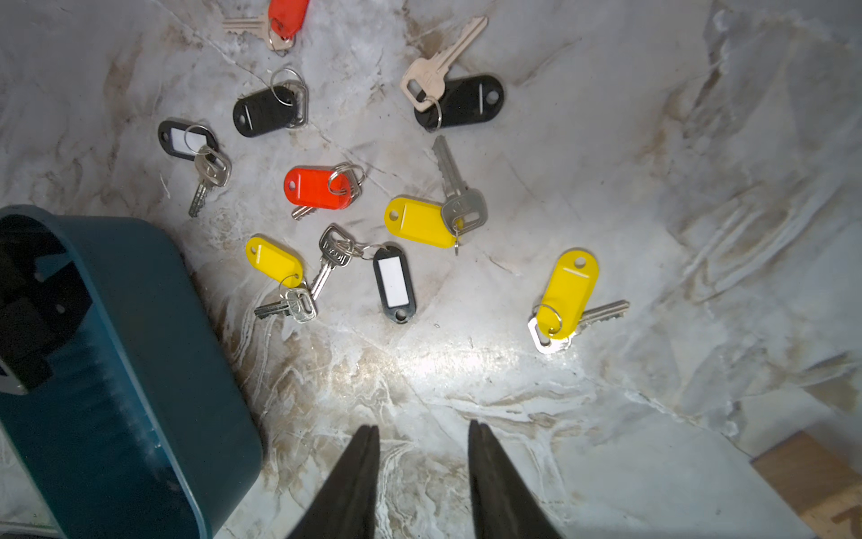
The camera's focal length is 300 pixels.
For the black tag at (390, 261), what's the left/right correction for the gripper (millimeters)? 23 mm to the left, roughly.
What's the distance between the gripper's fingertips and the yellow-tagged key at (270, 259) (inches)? 7 in from the fingertips.
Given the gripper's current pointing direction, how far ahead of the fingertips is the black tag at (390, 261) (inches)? Around 4 in to go.
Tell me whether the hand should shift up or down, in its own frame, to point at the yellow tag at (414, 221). It's up in the gripper's frame.
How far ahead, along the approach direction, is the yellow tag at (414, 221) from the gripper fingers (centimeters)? About 11 cm along the axis.
